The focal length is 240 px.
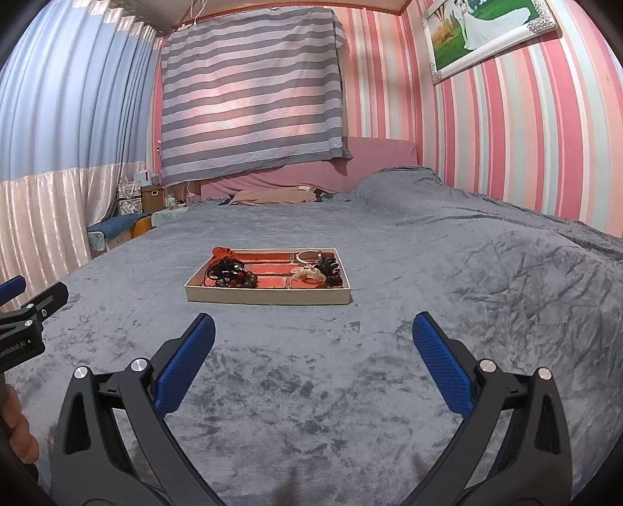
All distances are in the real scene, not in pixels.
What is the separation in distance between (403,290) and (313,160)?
1.72 m

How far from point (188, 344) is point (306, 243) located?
0.72m

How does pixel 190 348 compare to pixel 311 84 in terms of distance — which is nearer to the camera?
pixel 190 348

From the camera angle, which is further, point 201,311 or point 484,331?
point 201,311

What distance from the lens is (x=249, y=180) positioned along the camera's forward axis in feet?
6.52

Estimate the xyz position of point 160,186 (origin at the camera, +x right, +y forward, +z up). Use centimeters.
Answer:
(-154.0, 205.0, 62.2)

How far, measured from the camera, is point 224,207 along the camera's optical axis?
156.5 cm

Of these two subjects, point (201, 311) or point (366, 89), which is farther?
point (366, 89)

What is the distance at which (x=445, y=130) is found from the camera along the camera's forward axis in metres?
1.47

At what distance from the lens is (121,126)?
1.50 metres

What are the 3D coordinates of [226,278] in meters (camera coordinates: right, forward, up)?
(-0.180, 0.490, -0.066)

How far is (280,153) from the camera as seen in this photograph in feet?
6.32

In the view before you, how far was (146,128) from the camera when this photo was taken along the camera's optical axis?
6.230 feet

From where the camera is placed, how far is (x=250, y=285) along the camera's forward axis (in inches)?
19.28

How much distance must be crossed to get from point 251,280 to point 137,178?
7.498 feet

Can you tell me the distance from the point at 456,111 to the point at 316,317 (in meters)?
1.73

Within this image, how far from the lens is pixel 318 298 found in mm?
439
